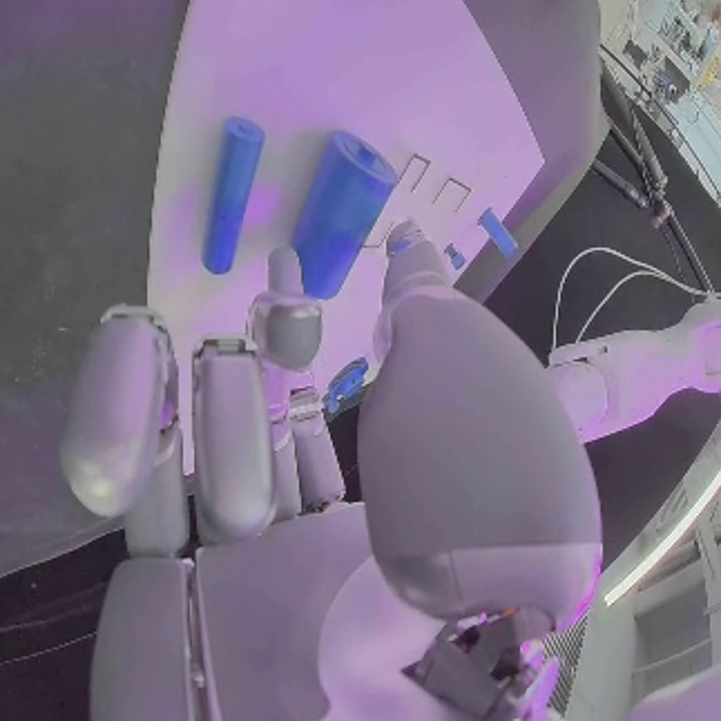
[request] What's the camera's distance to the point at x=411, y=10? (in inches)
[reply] ~3.4 in
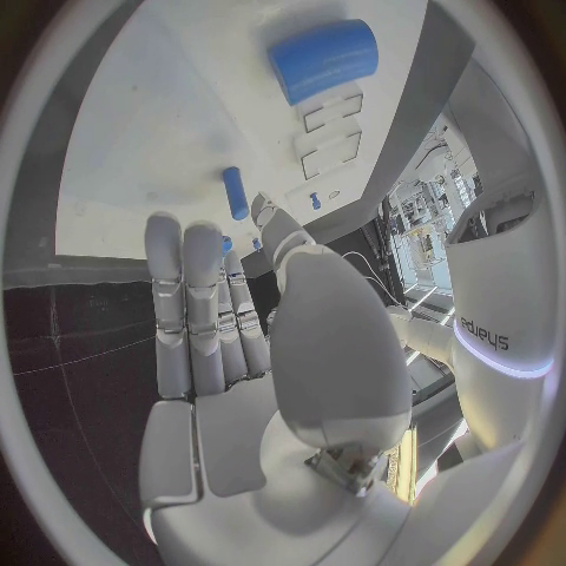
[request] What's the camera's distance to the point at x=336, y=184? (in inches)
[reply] ~9.3 in
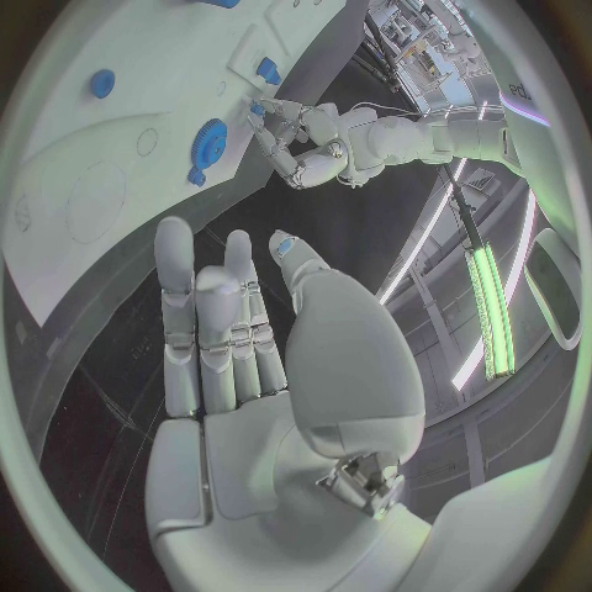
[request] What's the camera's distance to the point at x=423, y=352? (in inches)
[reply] ~71.6 in
